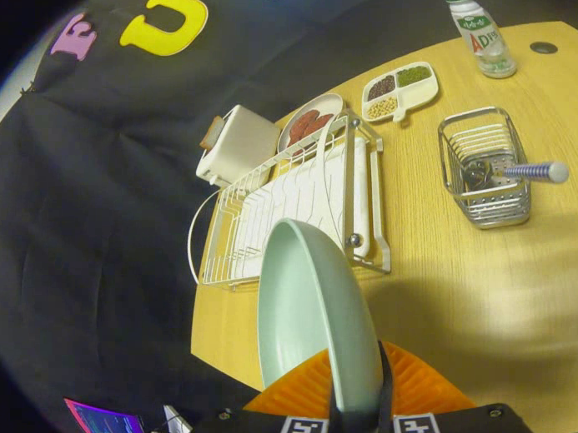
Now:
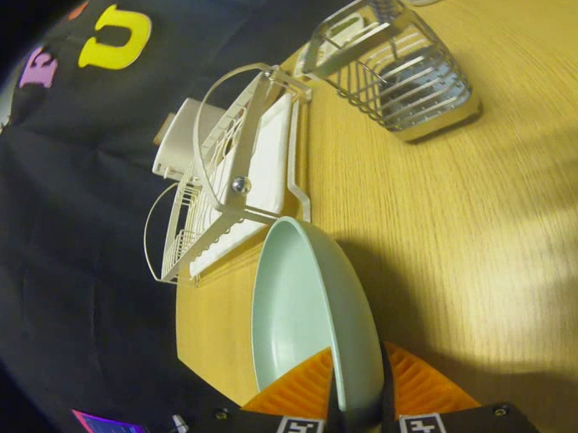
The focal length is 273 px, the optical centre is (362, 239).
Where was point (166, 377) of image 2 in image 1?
[165, 366]
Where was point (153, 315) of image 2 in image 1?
[160, 304]
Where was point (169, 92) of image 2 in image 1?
[211, 89]
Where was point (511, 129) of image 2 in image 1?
[545, 234]
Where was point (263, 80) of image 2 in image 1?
[351, 128]
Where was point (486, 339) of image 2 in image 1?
[510, 354]
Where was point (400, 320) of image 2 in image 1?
[461, 341]
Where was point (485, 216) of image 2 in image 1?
[519, 287]
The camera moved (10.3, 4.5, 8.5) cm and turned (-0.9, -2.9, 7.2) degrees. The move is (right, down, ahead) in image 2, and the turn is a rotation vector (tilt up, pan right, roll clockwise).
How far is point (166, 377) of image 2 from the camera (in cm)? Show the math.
Same point in image 1: (165, 366)
Lens distortion: too large to triangulate
Depth ≈ 77.1 cm
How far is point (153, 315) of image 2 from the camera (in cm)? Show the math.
Same point in image 1: (160, 304)
Lens distortion: too large to triangulate
Depth ≈ 80.7 cm
